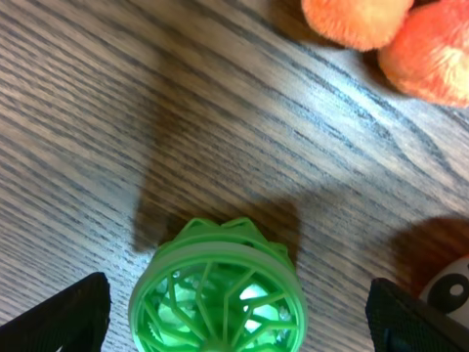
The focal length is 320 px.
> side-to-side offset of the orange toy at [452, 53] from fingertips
right by 4.5cm
